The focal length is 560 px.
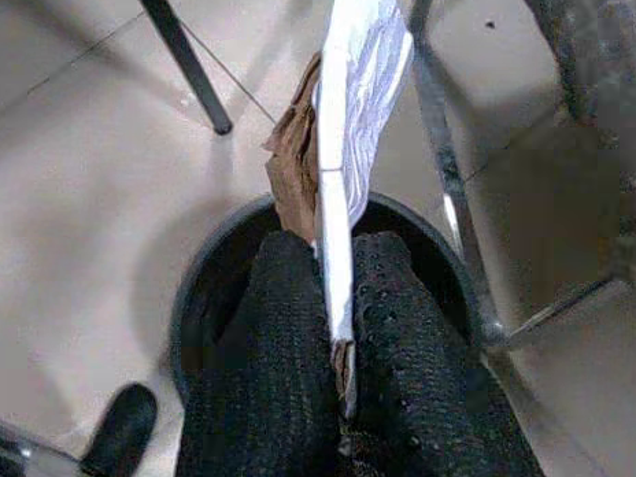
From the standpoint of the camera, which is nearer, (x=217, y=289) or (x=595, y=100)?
(x=595, y=100)

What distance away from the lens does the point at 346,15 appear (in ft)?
0.329

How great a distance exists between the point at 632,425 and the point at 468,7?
0.578 metres

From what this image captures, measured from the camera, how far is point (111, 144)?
31.28 inches

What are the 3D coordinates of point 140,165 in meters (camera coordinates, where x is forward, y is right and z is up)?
(0.779, -0.253, 0.105)

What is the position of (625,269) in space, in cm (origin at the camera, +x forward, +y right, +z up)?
(31.0, 16.6, -1.6)

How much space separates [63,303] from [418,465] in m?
0.754

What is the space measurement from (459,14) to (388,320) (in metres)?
0.831

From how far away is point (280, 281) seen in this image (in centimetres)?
7.6

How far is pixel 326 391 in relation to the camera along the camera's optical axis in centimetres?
6.3

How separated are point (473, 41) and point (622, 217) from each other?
55.4 cm

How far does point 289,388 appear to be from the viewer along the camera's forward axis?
0.202 ft

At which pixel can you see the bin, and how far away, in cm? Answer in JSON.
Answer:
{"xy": [211, 283], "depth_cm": 49.0}

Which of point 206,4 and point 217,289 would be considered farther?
point 206,4

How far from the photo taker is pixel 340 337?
0.230 ft

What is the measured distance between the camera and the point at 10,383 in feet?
2.300

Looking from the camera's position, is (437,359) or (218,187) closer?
(437,359)

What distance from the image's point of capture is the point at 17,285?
740mm
